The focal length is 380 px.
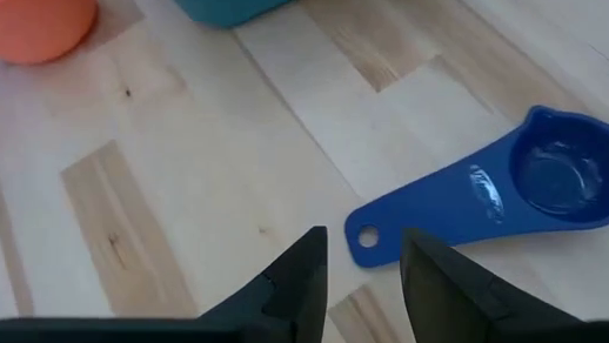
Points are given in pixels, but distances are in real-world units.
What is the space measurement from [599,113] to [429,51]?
0.093 m

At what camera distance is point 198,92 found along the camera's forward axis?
23.3 centimetres

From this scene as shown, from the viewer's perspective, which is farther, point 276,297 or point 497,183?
point 497,183

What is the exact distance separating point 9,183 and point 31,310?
7.9cm

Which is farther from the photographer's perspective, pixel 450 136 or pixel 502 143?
pixel 450 136

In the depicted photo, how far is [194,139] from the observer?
0.724ft

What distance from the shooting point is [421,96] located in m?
0.205

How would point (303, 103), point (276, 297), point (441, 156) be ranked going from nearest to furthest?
point (276, 297) < point (441, 156) < point (303, 103)

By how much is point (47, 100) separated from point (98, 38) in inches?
2.07

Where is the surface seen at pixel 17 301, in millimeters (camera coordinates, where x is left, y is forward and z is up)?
(147, 202, -66)

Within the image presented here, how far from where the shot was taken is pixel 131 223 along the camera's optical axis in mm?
208

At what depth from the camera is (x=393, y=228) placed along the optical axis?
172mm

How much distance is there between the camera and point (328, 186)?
0.642ft

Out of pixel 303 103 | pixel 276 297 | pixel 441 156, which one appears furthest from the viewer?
pixel 303 103

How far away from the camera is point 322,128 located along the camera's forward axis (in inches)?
8.23

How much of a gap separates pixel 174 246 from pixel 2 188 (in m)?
0.118

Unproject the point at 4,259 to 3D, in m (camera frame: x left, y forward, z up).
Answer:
(0.161, 0.213, -0.047)

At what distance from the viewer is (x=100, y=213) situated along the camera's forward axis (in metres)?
0.214

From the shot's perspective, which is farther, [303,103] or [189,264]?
[303,103]

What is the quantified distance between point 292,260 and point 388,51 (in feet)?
0.568

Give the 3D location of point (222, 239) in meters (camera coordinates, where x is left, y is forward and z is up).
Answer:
(0.041, 0.195, -0.034)

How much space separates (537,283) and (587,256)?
2.6 cm

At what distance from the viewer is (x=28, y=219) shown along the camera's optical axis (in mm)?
220
